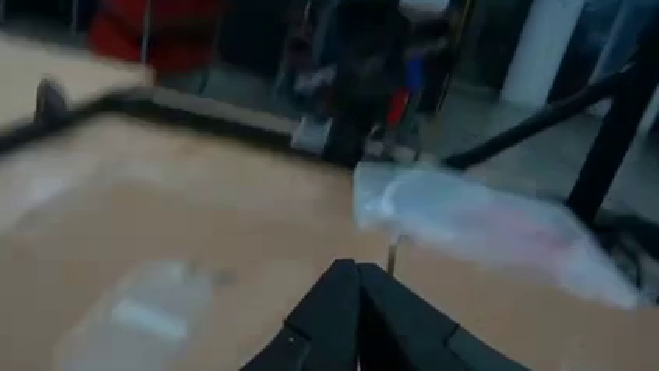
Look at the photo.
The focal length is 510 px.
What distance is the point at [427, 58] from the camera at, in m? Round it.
~0.57 meters.
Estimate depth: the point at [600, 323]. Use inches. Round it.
~19 inches.
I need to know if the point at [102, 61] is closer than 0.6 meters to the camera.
No.
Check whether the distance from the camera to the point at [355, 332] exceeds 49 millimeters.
Yes.
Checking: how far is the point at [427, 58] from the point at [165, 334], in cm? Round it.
~40 centimeters.
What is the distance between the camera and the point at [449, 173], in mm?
~801 millimeters.
